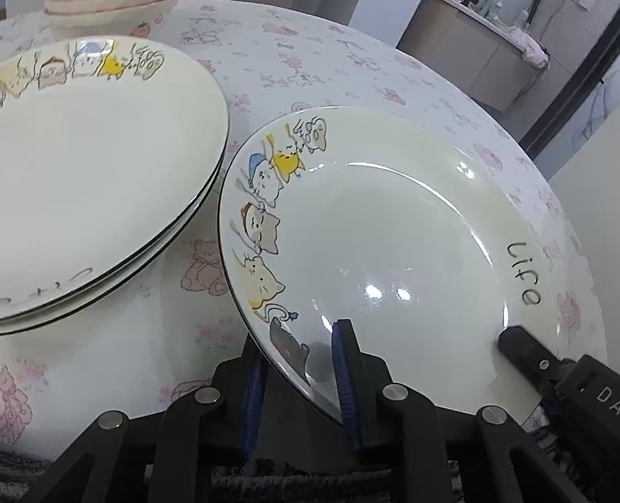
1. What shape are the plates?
Round and shallow
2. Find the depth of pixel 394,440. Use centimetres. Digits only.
6.5
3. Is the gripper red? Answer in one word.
No
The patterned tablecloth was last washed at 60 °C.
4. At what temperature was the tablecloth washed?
The tablecloth was washed at 60 °C.
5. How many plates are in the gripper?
There is one plate in the gripper.
